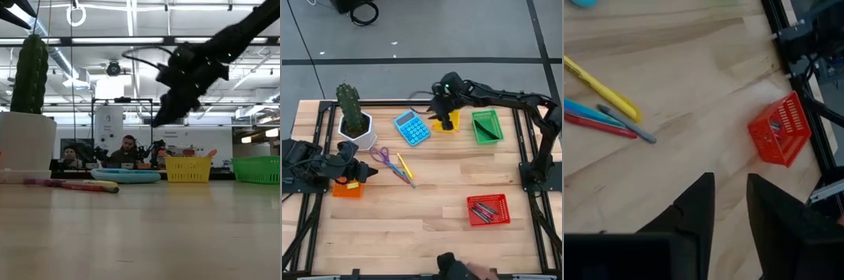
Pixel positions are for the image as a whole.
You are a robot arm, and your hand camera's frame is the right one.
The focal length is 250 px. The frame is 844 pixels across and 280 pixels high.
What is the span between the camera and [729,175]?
45.4 cm

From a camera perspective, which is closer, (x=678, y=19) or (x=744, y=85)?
(x=678, y=19)

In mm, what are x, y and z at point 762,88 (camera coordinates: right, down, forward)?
(135, -119, 577)

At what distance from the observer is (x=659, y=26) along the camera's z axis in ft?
1.295

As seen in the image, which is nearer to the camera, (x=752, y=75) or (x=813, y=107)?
(x=752, y=75)

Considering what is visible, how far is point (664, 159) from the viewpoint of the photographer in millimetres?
364

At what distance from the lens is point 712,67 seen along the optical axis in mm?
467

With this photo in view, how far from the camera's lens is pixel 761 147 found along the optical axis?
0.509 m

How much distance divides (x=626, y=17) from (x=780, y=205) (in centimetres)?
36.6

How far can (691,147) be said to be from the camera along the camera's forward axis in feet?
1.320

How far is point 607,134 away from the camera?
31.2cm

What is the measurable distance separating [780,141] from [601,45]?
41.9 centimetres

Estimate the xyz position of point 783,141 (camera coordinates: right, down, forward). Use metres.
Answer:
(0.186, 0.005, 0.584)

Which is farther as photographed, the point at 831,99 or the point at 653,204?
the point at 831,99

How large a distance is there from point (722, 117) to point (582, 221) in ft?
0.928

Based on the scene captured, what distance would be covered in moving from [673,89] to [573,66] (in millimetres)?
146

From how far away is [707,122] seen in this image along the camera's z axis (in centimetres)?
43.4
